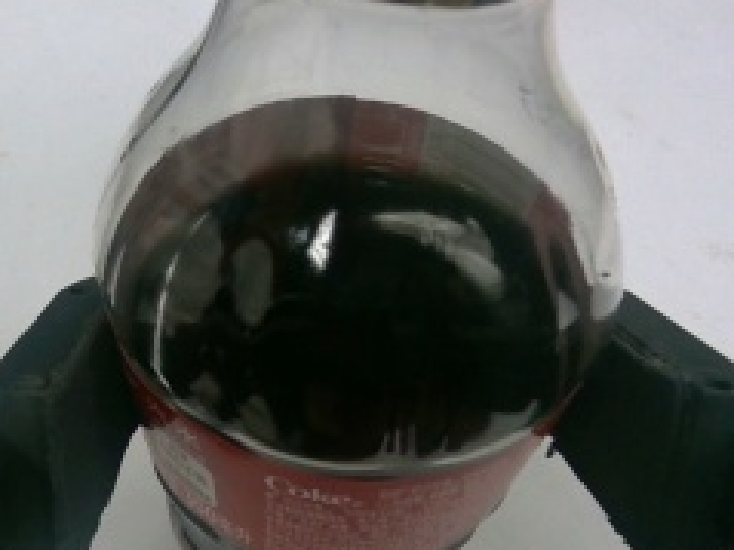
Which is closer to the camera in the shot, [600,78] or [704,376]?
[704,376]

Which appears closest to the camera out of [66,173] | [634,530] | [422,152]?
[422,152]

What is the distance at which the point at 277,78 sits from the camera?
0.066m

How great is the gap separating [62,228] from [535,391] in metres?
0.214

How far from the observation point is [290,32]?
63 millimetres

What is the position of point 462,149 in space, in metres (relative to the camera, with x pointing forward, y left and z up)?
(0.069, -0.009, 0.013)

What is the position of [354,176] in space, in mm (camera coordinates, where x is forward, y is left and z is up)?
(68, 1, 10)

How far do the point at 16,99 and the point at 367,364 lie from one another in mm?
278

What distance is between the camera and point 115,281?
3.09 inches

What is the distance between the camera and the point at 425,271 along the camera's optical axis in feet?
0.229

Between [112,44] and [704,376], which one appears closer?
[704,376]

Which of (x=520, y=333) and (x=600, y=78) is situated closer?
(x=520, y=333)

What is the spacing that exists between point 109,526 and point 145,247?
13.9 centimetres

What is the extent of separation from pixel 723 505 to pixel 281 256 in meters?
0.059

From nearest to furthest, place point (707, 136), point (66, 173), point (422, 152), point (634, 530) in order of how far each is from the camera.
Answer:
point (422, 152)
point (634, 530)
point (66, 173)
point (707, 136)

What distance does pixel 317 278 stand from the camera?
0.225 feet

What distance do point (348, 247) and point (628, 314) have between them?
0.158 ft

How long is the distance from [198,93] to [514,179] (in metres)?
0.035

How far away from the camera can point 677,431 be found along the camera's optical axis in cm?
8.2

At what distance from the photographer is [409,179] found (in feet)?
0.225

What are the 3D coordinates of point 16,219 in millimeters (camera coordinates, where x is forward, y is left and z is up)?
(242, 135, 21)

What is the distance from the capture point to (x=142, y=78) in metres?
0.297

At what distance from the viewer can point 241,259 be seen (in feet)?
0.227
